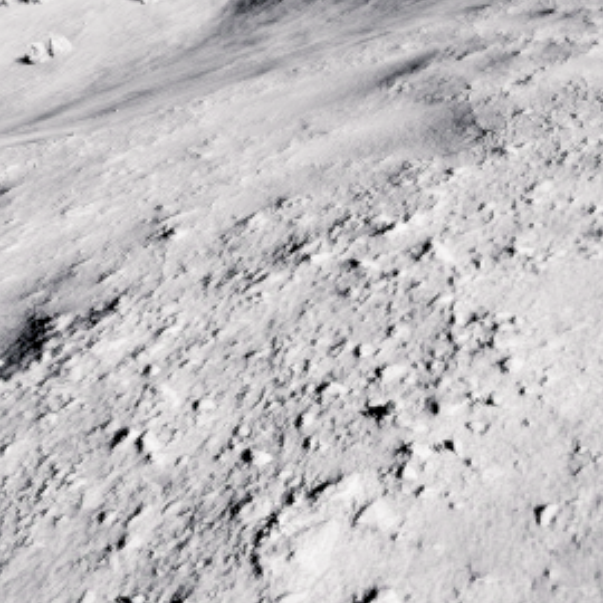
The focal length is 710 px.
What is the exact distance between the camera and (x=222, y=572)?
4.28 feet

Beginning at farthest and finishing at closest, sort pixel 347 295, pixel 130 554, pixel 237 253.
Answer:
pixel 237 253 > pixel 347 295 > pixel 130 554

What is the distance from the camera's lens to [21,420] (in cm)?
209

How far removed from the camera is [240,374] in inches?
77.3

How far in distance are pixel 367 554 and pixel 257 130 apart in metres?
3.70

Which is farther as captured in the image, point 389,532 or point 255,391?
point 255,391

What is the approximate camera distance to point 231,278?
2598 millimetres

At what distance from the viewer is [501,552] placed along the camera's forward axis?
3.78 feet

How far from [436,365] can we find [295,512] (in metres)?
0.55

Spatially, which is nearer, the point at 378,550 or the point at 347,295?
the point at 378,550

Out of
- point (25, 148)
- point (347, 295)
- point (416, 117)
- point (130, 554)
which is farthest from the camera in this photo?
point (25, 148)

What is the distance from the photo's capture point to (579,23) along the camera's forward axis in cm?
496

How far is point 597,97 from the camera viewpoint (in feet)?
11.0

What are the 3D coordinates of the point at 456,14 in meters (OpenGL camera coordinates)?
(1.48, 2.63, -6.99)

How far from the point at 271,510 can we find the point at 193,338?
915 mm

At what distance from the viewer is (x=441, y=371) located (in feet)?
5.58

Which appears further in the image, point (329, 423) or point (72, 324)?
point (72, 324)

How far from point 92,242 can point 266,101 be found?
2355 mm

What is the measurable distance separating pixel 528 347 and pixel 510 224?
0.77m

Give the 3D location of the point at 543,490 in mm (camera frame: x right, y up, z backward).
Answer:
(450, -350, -1252)

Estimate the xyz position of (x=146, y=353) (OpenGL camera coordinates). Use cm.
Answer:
(-47, -17, -224)

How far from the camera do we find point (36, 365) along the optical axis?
2.41 meters

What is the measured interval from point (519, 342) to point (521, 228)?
27.4 inches
